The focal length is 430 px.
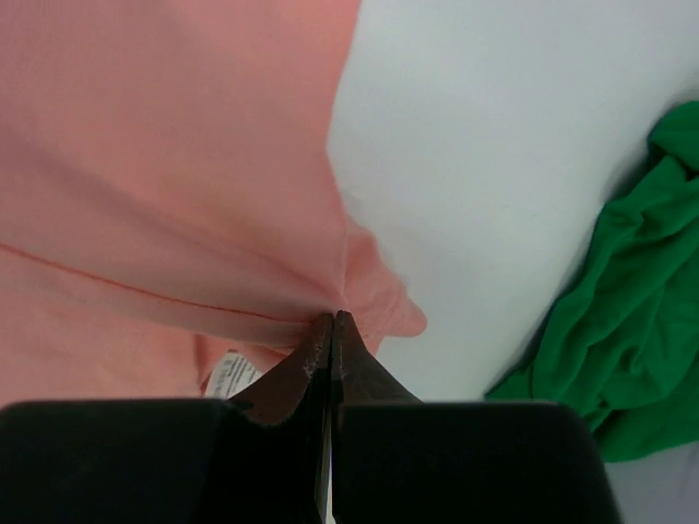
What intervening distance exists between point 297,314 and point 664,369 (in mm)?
217

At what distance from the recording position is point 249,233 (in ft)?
0.486

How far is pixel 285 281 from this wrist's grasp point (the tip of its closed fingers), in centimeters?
2.4

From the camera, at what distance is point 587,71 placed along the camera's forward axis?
191 millimetres

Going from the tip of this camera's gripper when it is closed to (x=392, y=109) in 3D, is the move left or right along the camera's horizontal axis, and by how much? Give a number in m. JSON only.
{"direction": "right", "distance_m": 0.020}

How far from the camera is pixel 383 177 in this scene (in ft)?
0.554

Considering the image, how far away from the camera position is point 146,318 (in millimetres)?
143

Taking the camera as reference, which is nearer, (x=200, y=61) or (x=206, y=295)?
(x=200, y=61)

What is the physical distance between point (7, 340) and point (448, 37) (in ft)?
0.588

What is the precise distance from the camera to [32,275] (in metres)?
0.128

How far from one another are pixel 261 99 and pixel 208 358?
93mm

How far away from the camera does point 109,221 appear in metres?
0.130

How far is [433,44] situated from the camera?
155 mm

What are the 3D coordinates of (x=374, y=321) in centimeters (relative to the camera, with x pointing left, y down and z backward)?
(-1.0, 2.4, -18.8)

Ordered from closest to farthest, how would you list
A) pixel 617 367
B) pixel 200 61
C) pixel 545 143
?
pixel 200 61 < pixel 545 143 < pixel 617 367

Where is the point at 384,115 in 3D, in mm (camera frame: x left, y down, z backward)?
(-12, -55, -158)

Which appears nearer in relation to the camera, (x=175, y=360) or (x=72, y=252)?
(x=72, y=252)

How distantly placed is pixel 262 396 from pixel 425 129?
0.126m

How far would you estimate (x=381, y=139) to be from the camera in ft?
0.531

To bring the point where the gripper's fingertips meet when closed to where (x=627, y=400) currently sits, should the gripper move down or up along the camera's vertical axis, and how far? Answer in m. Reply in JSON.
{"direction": "down", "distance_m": 0.060}

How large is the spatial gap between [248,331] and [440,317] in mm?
102

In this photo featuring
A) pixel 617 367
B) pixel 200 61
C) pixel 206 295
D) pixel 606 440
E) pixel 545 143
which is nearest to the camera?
pixel 200 61

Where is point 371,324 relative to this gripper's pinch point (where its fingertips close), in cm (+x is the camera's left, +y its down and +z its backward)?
(-1.4, 0.7, -3.9)

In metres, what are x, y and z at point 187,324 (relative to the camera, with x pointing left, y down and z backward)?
(0.056, 0.020, -0.147)

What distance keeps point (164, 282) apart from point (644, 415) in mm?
285

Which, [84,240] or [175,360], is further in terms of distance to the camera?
[175,360]

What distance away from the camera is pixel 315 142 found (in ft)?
0.492
